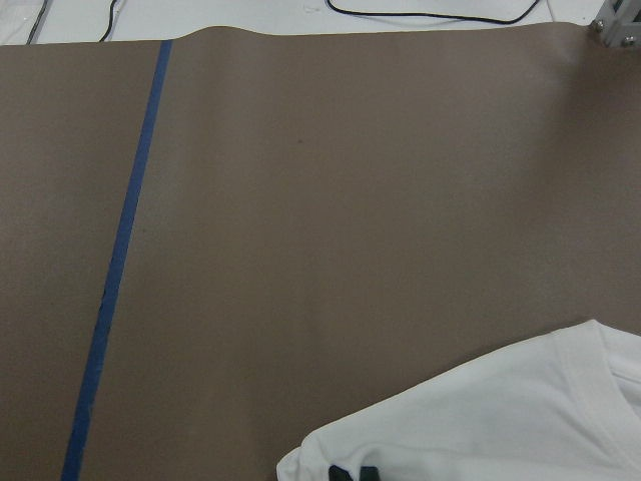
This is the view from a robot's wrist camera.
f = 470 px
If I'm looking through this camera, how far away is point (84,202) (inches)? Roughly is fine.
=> 13in
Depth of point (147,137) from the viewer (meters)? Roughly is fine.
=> 0.36m
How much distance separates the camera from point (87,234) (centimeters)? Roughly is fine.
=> 32cm
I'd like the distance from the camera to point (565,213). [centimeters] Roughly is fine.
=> 31cm
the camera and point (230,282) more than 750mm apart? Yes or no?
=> no
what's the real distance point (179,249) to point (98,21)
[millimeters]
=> 435mm
